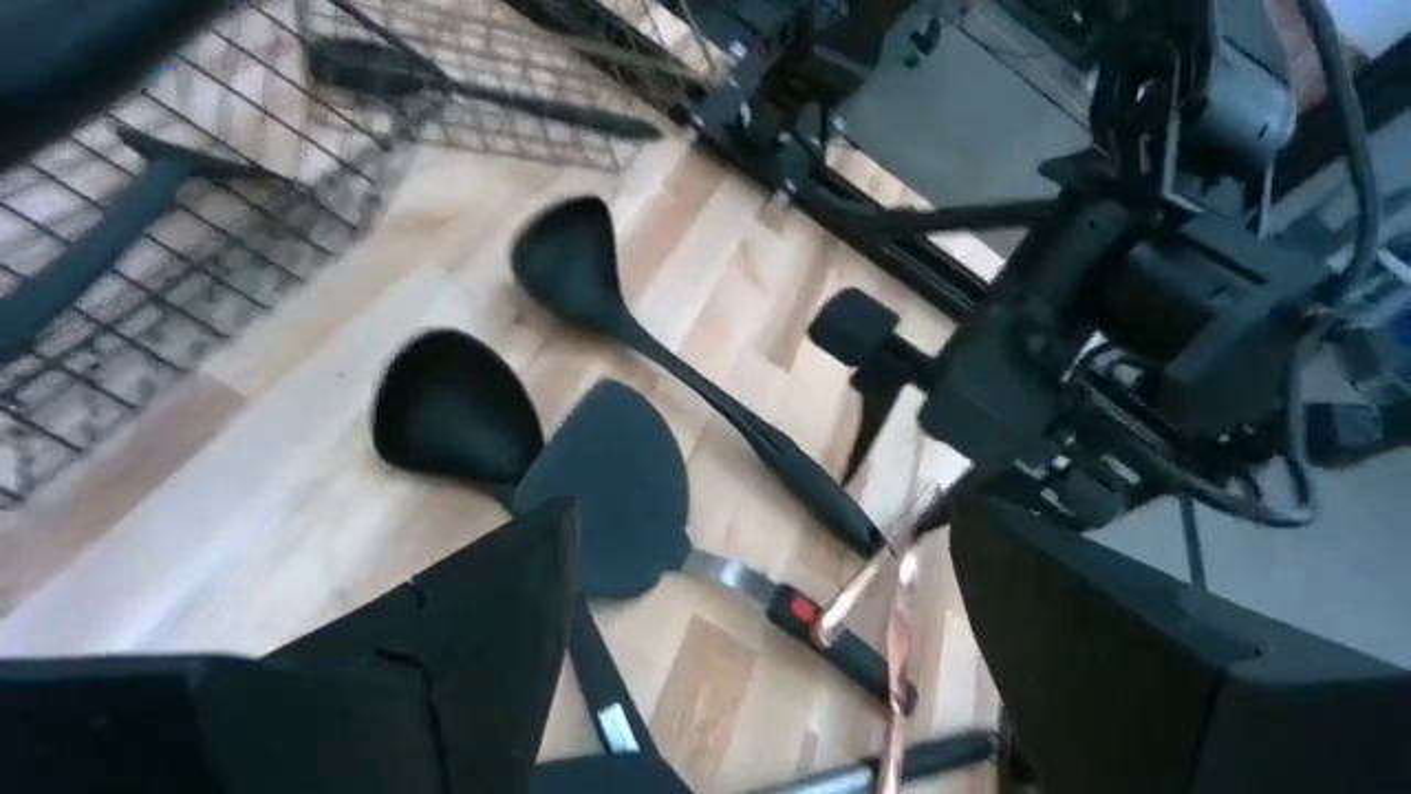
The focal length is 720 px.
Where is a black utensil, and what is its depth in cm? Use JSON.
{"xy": [364, 67], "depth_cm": 52.0}
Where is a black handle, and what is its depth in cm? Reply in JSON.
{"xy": [810, 484], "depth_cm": 49.7}
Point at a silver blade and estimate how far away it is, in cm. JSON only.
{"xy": [708, 565], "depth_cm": 43.9}
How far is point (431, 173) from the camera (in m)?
0.514
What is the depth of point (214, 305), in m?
0.385
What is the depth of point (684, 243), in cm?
60.9
